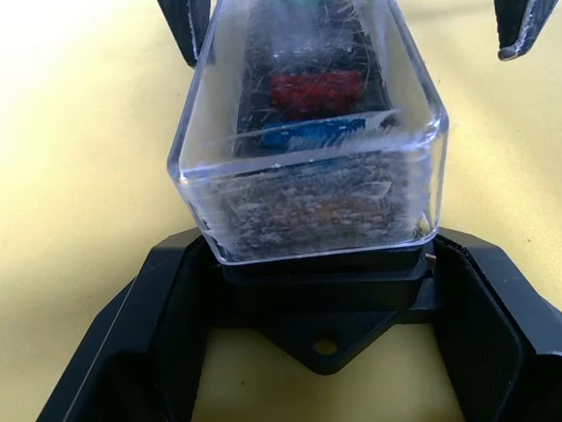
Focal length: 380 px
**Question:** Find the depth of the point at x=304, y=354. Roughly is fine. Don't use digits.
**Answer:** Seventy-six millimetres.

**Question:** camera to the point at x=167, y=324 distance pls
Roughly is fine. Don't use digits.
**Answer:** Sixty-one millimetres.

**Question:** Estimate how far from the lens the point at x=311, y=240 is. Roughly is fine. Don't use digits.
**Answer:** Sixty-nine millimetres.

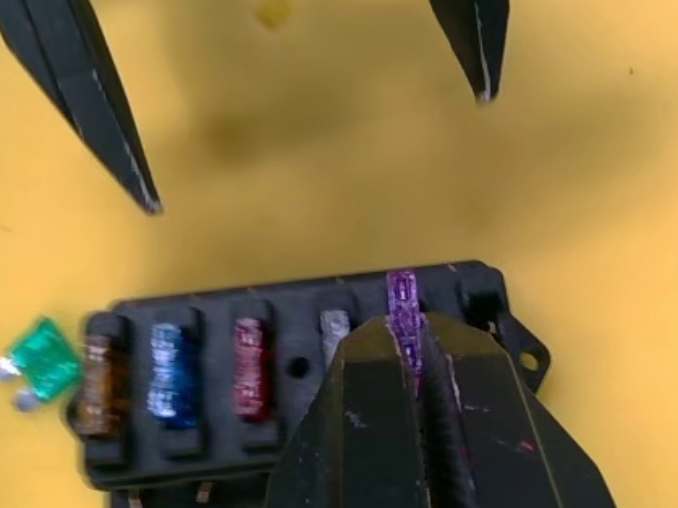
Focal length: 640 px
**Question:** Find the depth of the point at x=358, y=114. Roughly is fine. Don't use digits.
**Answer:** One hundred seventy-three millimetres.

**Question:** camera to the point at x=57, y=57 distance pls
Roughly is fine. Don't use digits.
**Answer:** One hundred twenty millimetres.

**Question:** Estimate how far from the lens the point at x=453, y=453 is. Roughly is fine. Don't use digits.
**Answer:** Sixty-six millimetres.

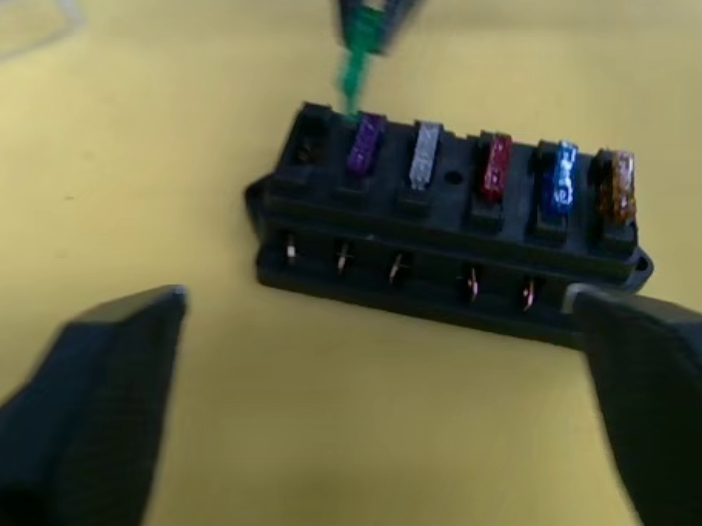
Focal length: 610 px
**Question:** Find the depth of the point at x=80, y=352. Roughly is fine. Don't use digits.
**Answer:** Sixty-nine millimetres.

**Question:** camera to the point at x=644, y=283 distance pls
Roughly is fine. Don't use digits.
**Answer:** One hundred sixty-six millimetres.

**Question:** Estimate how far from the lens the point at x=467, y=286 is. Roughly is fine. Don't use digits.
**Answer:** One hundred forty-nine millimetres.

